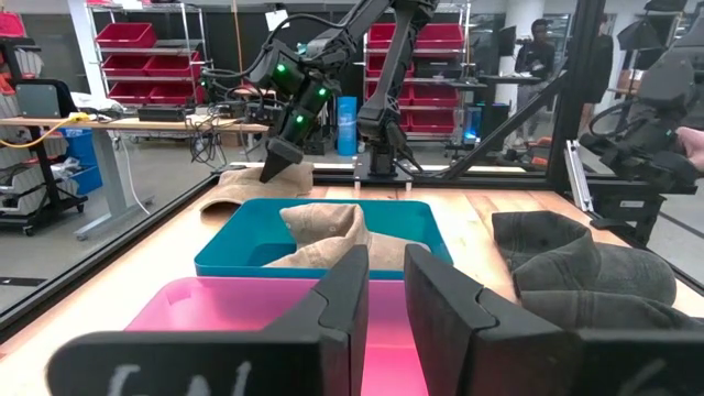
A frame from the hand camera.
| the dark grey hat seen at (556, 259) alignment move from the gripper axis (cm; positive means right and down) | 20.4, 13.2 |
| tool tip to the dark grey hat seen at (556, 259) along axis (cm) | 23.8 |
